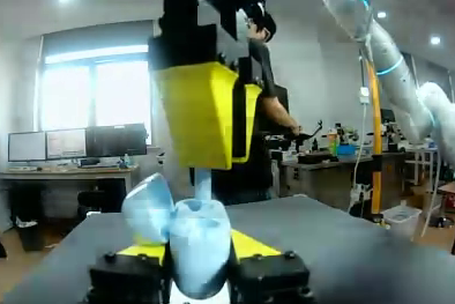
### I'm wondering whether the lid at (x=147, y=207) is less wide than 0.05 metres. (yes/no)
Yes.

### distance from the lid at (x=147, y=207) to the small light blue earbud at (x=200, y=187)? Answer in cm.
2.4 centimetres.

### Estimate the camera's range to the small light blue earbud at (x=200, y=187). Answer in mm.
102 millimetres.

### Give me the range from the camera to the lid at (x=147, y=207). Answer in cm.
9.6 centimetres.

